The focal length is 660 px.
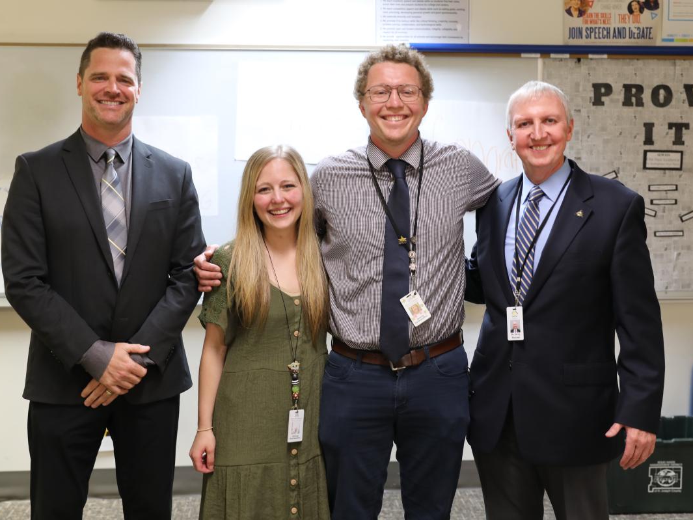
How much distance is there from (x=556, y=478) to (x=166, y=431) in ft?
3.80

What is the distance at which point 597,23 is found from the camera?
3.13 meters

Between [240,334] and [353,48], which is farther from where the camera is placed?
[353,48]

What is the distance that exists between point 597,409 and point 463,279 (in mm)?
525

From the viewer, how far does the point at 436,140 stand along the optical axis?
10.3 feet

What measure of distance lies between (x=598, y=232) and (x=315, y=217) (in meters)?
0.85

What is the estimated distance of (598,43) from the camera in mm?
3124

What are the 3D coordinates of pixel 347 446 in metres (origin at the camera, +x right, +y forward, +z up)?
(0.00, 1.88, -0.53)

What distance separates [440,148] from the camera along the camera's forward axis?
6.79 feet

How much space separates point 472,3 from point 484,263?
166cm

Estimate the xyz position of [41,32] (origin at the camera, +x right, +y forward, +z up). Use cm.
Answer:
(-139, 301, 103)

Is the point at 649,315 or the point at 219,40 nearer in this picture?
the point at 649,315

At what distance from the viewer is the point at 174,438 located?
206 centimetres

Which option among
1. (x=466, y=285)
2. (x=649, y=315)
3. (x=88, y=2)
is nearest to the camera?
(x=649, y=315)

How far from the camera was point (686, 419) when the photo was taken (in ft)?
10.5

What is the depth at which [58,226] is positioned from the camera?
1.90 metres

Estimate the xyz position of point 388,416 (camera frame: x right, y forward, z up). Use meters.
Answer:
(0.12, 1.88, -0.45)

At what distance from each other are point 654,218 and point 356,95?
1832 millimetres

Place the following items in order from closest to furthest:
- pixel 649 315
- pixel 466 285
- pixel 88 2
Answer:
1. pixel 649 315
2. pixel 466 285
3. pixel 88 2

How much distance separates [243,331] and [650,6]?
2.55m

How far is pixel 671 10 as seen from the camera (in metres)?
3.14

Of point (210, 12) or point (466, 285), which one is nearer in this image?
point (466, 285)

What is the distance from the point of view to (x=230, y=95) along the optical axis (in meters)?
3.08
